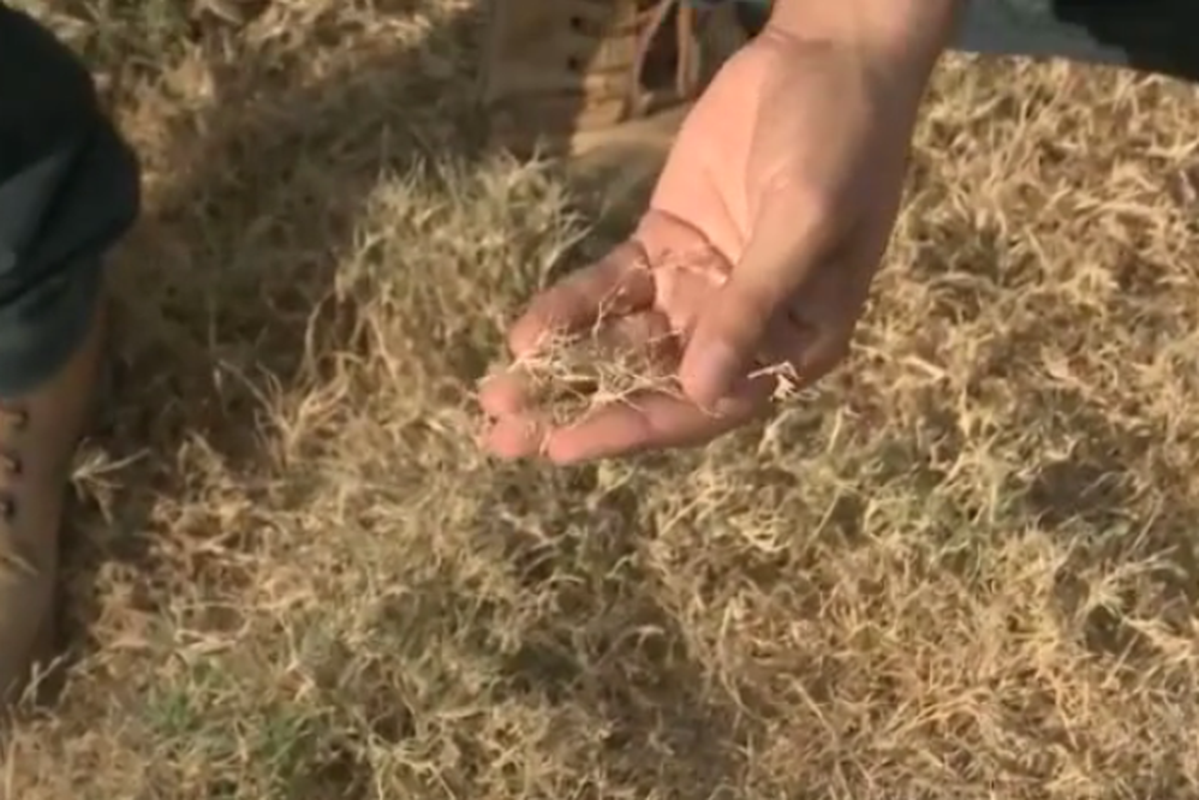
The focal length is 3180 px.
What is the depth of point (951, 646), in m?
1.102
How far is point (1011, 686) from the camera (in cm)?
109.7
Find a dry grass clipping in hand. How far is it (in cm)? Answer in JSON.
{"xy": [593, 372], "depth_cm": 95.7}
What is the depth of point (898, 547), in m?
1.106
